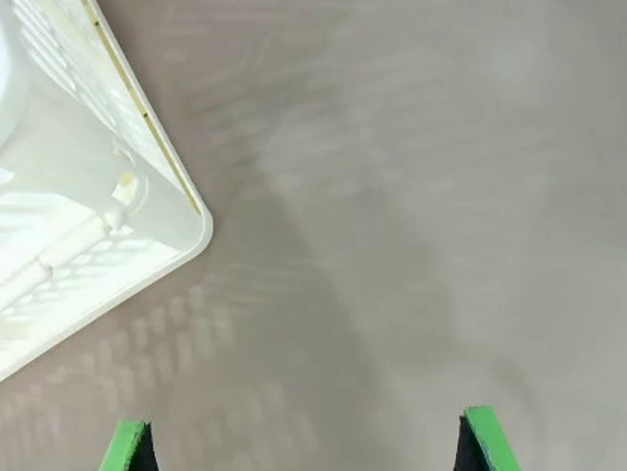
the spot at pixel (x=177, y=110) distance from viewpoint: 27.5 centimeters.
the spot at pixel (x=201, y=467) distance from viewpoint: 24.0 centimeters.
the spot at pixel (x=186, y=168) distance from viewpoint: 26.8 centimeters.
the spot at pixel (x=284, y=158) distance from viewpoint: 26.4 centimeters.
